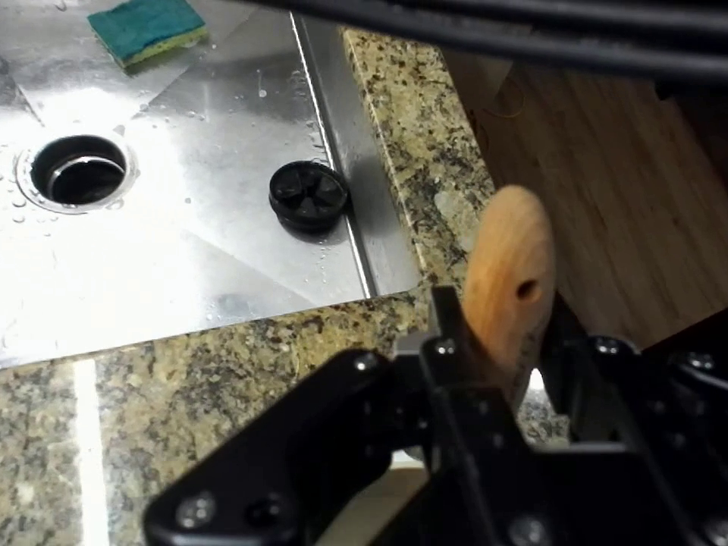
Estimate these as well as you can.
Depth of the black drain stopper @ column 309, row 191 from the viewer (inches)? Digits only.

24.1

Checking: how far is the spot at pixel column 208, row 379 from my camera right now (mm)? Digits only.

382

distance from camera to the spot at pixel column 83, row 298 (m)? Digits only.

0.555

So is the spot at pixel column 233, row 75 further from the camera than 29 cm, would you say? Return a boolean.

True

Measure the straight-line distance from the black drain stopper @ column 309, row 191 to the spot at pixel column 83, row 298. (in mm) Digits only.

246

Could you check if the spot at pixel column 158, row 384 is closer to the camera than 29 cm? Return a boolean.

False

